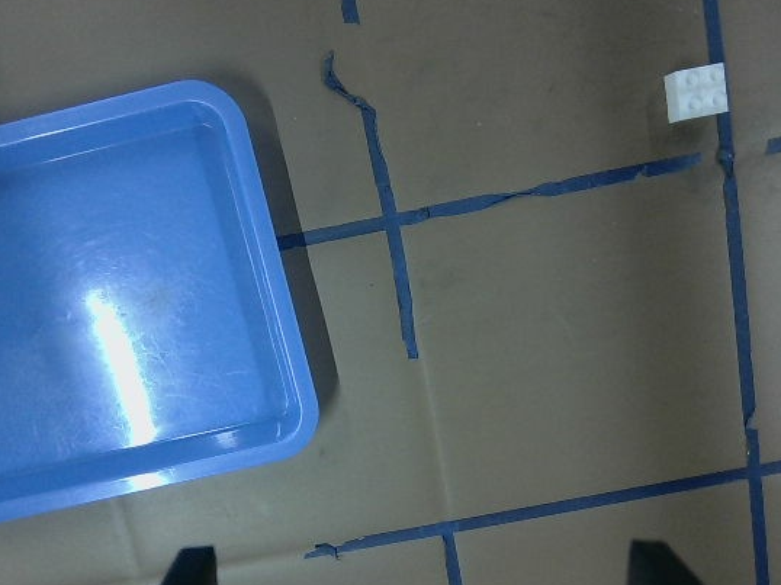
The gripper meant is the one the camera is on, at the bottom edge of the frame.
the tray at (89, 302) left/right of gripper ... Left
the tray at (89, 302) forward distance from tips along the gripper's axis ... 0.33 m
